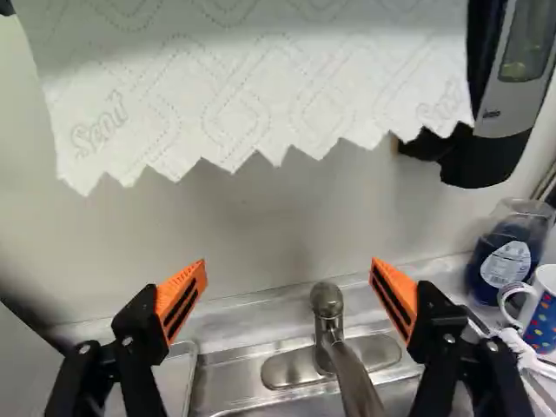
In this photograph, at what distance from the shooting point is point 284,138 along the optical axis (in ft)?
0.313

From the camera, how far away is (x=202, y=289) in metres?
0.180

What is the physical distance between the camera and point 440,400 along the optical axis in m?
0.079

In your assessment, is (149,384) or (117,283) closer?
(149,384)

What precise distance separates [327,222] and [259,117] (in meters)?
0.291

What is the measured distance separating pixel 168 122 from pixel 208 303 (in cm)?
40.8

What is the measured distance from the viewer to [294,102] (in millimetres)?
94

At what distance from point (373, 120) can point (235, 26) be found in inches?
2.86

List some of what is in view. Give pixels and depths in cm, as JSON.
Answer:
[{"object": "bottle", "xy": [506, 261], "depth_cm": 35.3}]

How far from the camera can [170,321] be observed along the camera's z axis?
12.9 centimetres

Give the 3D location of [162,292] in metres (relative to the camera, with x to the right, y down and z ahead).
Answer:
(-0.080, 0.049, 0.134)

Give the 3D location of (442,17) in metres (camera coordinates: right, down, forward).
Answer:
(0.074, -0.094, 0.094)

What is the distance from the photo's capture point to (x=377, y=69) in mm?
95

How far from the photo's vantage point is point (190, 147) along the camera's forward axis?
3.65 inches

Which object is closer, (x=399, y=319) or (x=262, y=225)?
(x=399, y=319)

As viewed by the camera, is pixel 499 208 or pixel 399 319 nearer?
pixel 399 319

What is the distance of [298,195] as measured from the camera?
1.092 feet

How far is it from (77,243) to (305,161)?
387 mm
